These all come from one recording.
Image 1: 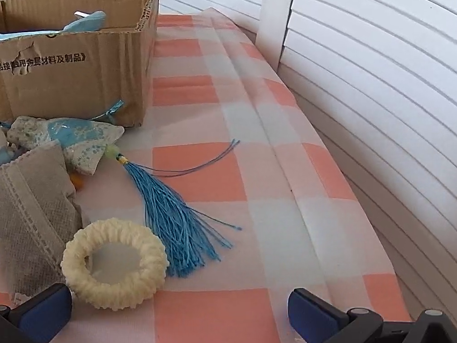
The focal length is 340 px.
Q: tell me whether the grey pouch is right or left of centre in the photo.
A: left
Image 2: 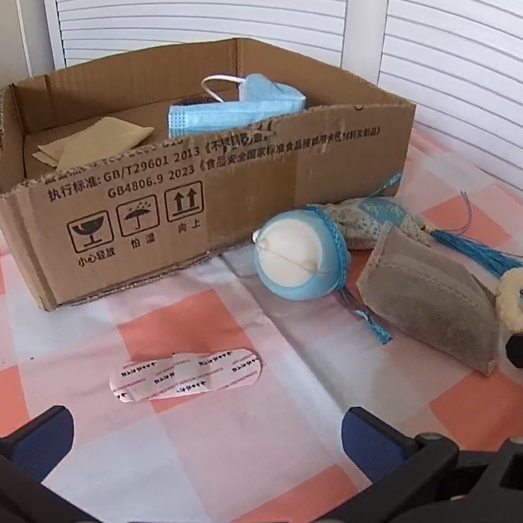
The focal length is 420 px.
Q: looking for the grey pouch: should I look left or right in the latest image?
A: right
